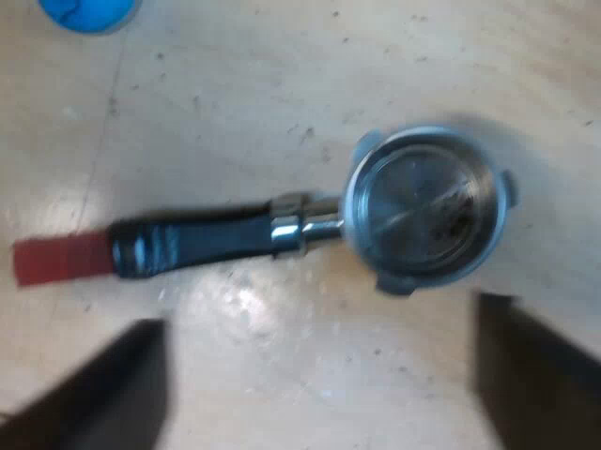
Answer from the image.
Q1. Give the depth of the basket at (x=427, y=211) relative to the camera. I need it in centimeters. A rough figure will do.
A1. It's 24 centimeters away.

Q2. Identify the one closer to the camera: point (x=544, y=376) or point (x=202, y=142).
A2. Point (x=544, y=376), it seems.

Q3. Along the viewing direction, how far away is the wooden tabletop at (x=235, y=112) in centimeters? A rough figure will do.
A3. About 26 centimeters.

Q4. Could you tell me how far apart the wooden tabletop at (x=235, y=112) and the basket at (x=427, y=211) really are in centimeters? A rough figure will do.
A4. Approximately 10 centimeters.

